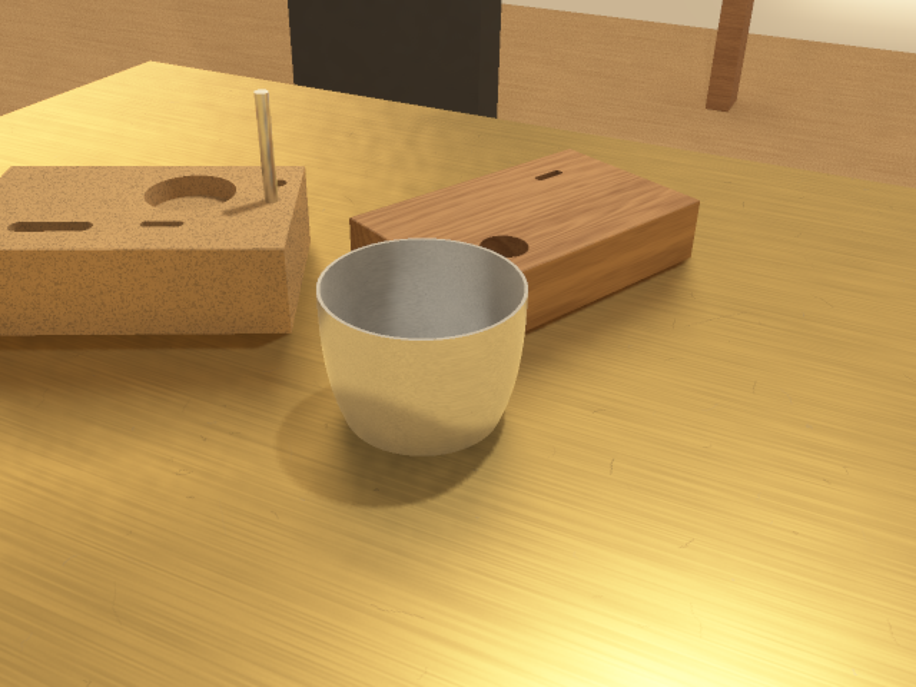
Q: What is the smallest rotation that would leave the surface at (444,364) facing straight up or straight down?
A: 89 deg
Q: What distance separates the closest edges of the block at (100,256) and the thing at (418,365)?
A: 4.0 cm
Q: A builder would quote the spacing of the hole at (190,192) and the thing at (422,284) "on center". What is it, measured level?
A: 15.1 cm
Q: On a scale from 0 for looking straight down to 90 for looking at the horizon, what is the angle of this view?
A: 58 deg
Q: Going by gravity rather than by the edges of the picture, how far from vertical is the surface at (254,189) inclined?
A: 90 deg
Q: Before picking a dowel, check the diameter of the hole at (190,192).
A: 4.0 cm
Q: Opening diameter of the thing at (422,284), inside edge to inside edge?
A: 7.1 cm
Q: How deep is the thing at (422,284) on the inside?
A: 4.9 cm
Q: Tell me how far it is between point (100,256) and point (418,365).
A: 15.6 cm
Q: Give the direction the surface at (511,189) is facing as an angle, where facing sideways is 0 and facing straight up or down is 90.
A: 90 deg
